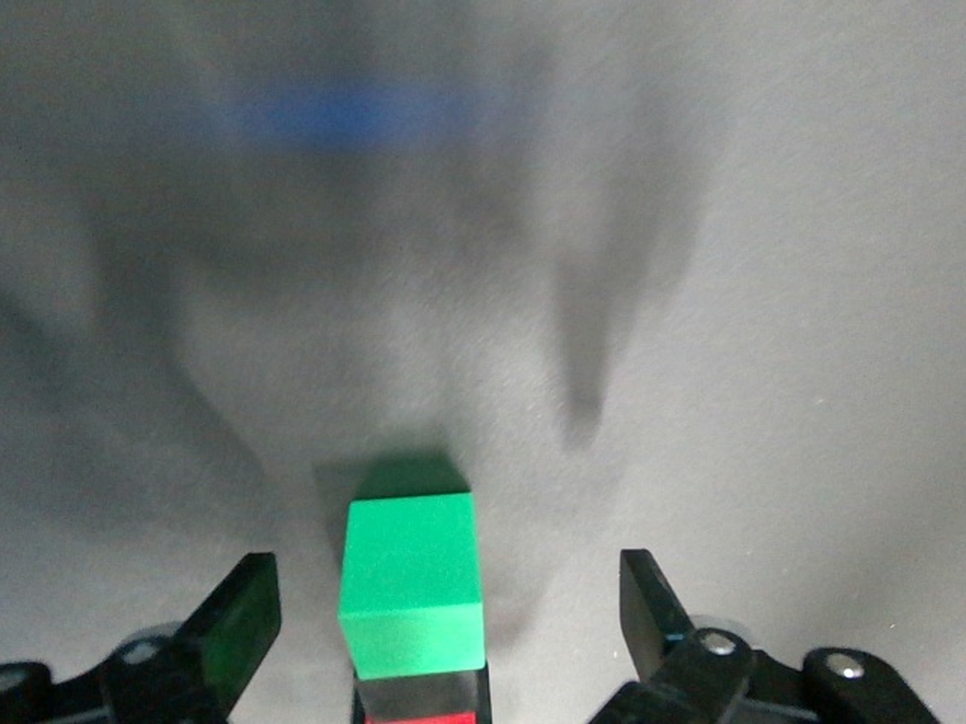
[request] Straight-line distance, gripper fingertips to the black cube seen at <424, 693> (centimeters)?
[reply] 3.5
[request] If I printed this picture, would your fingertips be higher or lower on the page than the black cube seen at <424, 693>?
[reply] higher
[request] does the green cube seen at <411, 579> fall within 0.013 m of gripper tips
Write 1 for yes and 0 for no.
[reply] 0
